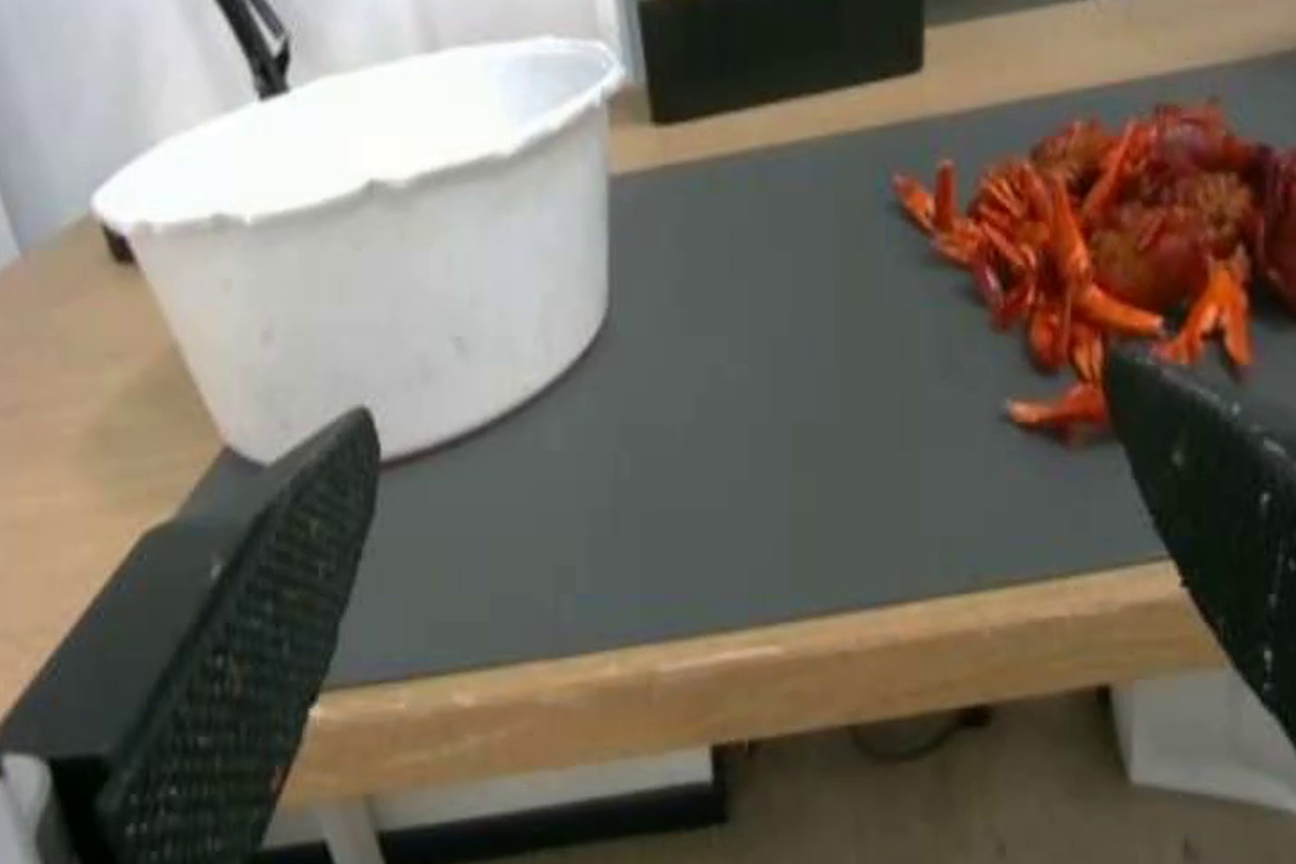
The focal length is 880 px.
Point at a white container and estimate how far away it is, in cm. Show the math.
Location: (378, 238)
Edge pixels: (175, 336), (605, 179)
Size in the image = sqrt((605 - 175)^2 + (336 - 179)^2) = 458 px
Physical size ≈ 19.2 cm
Depth = focal length * physical size / size in the image = 880 * 19.2 / 458 = 36.9 cm
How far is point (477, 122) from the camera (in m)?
0.528
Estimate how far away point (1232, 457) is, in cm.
9.9
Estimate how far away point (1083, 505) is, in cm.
28.6
